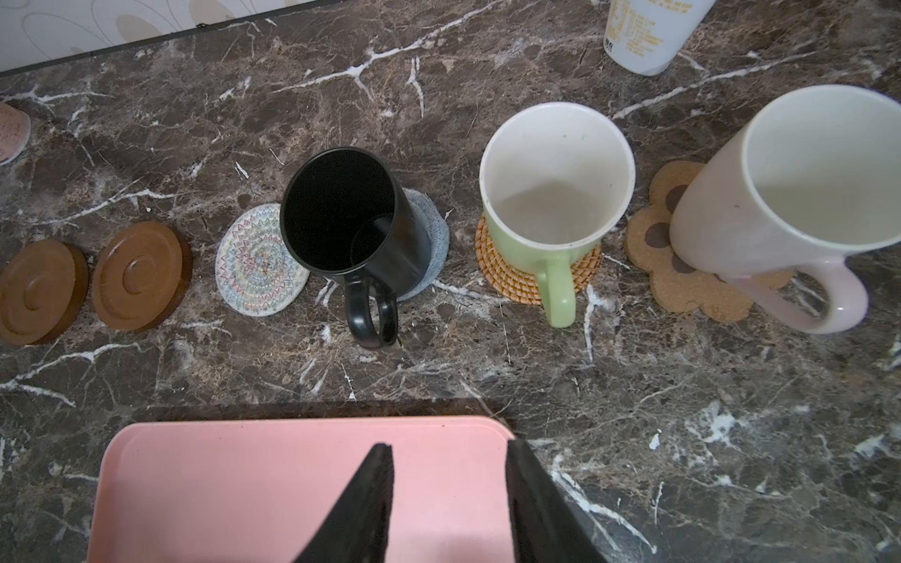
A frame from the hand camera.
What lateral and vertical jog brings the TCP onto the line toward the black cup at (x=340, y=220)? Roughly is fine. 9 cm left; 1 cm up
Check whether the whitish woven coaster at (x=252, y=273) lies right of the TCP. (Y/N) N
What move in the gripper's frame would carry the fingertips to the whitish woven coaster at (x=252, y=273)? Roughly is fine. 20 cm left; 5 cm down; 22 cm forward
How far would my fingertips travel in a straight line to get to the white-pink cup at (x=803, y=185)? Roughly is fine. About 27 cm
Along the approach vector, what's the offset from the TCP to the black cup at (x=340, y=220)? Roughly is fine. About 19 cm
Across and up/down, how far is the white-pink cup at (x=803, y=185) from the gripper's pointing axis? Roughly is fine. 22 cm right; 5 cm up
